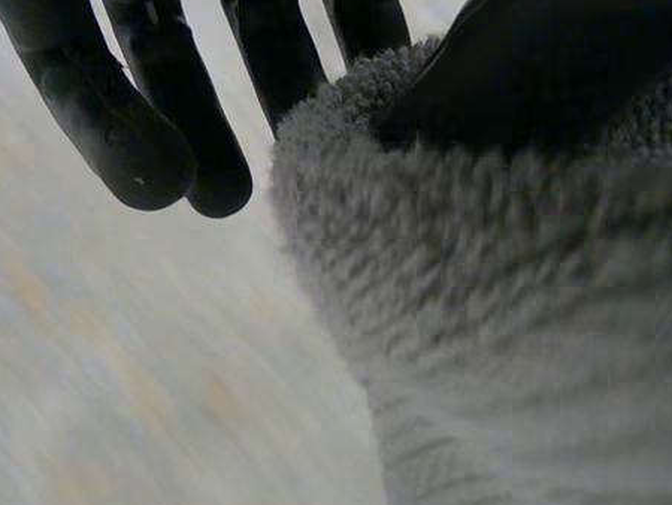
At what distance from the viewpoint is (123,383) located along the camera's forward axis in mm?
527

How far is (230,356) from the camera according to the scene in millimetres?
541

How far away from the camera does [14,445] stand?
0.51 metres

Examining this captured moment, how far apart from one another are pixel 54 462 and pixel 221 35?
18.27 inches

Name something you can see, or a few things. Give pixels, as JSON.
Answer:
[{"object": "towel", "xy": [560, 350]}]

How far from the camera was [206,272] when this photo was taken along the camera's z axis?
56.2cm

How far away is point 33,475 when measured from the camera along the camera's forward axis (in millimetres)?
500

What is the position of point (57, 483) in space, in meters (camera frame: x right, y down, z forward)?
(-0.236, 0.196, 0.500)

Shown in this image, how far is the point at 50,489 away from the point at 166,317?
0.17 metres

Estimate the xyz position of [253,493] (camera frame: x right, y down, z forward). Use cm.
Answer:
(-7.1, 20.5, 50.8)

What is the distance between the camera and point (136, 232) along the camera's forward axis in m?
0.57

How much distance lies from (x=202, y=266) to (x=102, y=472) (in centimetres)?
19.8

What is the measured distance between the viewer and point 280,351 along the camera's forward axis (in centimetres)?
54.5

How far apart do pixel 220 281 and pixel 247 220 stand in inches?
2.63

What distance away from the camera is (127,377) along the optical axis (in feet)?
1.73

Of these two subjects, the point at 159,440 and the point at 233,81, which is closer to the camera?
the point at 159,440

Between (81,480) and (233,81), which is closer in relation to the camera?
(81,480)
